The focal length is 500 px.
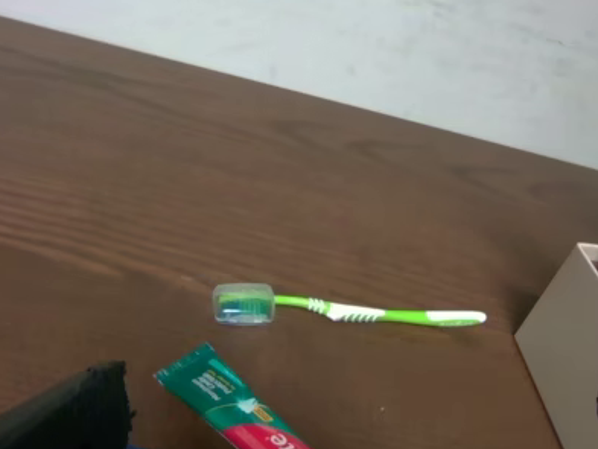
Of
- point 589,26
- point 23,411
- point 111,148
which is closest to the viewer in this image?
point 23,411

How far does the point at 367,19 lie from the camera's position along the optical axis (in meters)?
0.54

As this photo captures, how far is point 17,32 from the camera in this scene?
1.870ft

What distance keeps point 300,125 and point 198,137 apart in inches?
4.64

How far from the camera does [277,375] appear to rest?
0.954ft

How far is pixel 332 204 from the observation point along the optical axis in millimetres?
436

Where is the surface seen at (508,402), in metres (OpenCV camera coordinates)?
(0.133, 0.113, 0.303)

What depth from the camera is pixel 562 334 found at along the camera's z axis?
0.29 meters

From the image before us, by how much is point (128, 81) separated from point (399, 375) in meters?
0.41

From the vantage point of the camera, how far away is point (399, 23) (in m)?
0.54

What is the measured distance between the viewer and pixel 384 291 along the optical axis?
0.36m

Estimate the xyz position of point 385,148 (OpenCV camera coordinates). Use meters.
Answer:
(0.097, -0.085, 0.541)

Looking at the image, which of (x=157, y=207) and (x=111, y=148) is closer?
(x=157, y=207)

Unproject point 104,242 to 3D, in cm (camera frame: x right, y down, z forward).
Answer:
(-12.9, 1.2, 34.8)

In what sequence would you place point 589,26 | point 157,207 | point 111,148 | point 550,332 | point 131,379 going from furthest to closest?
point 589,26, point 111,148, point 157,207, point 550,332, point 131,379

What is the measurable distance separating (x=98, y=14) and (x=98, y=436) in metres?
0.59

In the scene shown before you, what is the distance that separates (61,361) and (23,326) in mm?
33

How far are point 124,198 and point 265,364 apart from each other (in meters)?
0.18

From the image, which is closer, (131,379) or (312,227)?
(131,379)

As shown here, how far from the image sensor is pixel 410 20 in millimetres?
538

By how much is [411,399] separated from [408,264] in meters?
0.12

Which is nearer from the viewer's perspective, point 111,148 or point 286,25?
point 111,148

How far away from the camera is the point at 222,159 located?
18.05 inches
